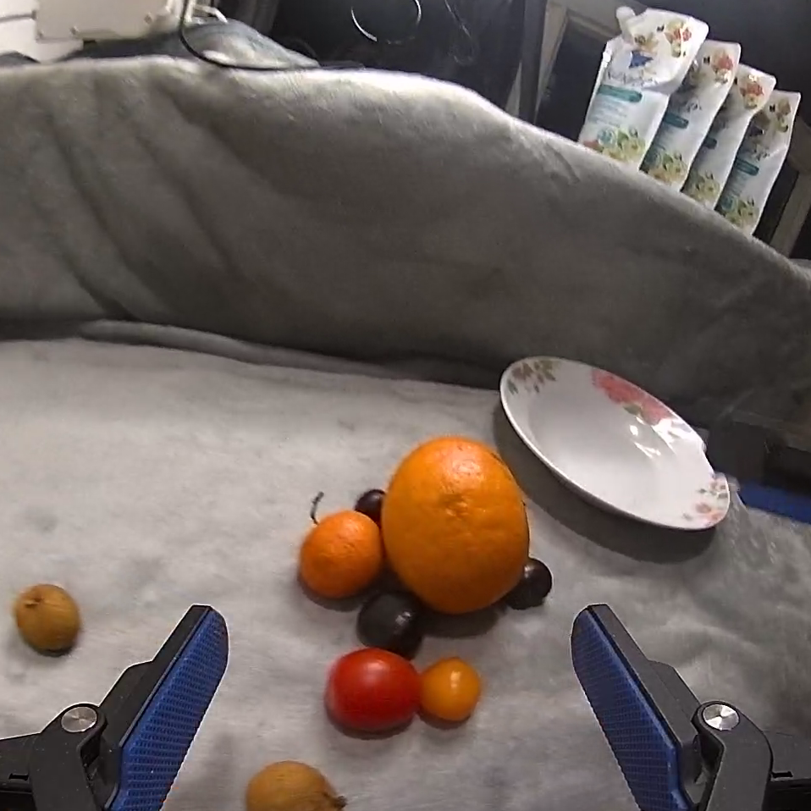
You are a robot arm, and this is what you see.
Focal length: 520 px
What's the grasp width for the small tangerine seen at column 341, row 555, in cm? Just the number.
3.4

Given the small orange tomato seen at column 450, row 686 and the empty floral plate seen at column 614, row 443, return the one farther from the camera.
empty floral plate

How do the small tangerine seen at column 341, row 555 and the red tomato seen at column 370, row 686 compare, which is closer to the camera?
red tomato

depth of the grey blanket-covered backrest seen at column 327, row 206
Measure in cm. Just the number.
27.7

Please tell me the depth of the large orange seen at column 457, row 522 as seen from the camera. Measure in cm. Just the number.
18.6

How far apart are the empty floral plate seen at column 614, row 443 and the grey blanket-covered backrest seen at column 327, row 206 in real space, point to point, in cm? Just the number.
25.8

